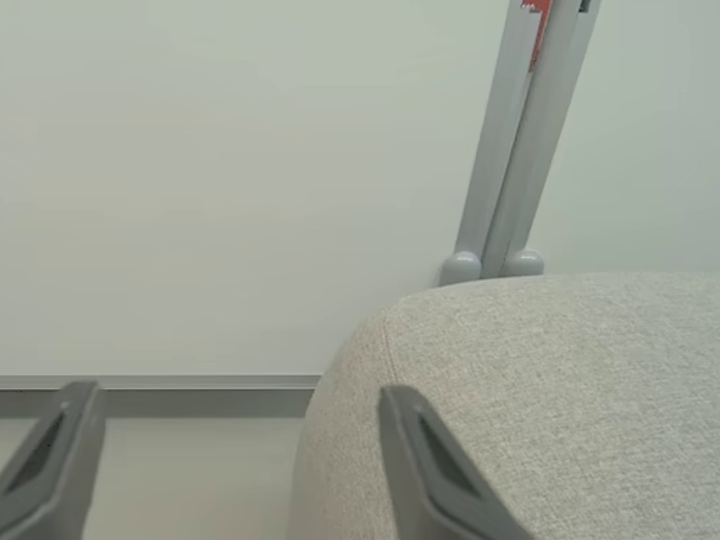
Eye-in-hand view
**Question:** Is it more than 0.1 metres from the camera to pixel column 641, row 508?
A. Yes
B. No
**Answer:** A

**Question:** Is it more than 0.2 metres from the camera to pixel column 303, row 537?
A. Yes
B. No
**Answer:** A

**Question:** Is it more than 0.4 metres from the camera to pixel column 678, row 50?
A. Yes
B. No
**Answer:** A

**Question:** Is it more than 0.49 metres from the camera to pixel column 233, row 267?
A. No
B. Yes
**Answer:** B

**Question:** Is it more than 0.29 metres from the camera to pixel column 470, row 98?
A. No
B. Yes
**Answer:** B

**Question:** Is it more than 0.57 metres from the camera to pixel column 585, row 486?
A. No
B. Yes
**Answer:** A

